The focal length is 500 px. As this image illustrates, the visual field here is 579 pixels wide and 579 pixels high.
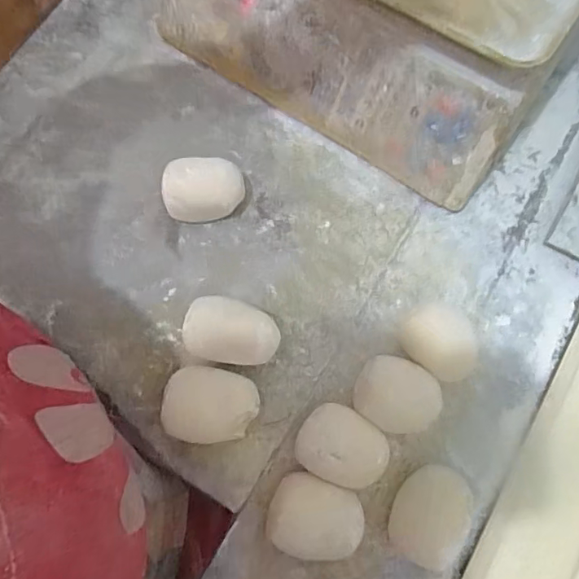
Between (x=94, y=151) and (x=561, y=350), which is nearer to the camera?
(x=561, y=350)

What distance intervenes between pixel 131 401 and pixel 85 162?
0.224 metres

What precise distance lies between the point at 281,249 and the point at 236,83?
6.74 inches

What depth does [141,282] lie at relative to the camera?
43.7 centimetres

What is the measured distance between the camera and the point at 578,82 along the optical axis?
0.454 meters

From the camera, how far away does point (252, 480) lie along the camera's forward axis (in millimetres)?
384

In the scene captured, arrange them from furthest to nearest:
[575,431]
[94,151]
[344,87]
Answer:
[94,151], [344,87], [575,431]

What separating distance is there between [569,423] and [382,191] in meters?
0.240

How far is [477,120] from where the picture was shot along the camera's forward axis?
38.3 cm

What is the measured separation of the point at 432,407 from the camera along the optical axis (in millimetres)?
350

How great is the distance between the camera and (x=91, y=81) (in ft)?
1.643

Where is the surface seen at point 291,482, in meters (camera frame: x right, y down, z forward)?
(0.003, 0.134, 0.354)

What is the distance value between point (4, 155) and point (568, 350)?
526 millimetres

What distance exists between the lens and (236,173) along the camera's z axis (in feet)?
1.392

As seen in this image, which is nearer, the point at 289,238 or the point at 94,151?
the point at 289,238

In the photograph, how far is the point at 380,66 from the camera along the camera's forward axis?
402 millimetres

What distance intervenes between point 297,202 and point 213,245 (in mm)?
82

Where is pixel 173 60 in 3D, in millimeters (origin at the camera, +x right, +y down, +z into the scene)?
(-110, -222, 497)

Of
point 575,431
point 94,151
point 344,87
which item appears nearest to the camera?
point 575,431

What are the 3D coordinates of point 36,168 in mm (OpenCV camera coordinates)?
(-228, -111, 481)

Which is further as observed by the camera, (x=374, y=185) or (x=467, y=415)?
(x=374, y=185)

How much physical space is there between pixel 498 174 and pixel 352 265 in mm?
156

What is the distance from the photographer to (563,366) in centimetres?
38.4
